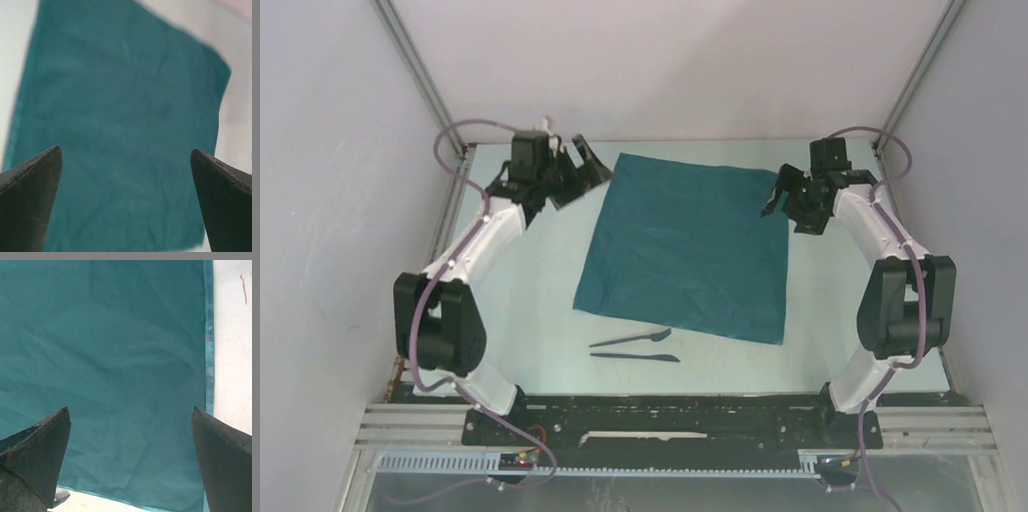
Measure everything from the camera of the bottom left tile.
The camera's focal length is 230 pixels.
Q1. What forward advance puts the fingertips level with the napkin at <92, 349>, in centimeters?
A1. 12.8 centimeters.

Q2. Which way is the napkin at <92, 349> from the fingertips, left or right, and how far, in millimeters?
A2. Left: 47 millimeters.

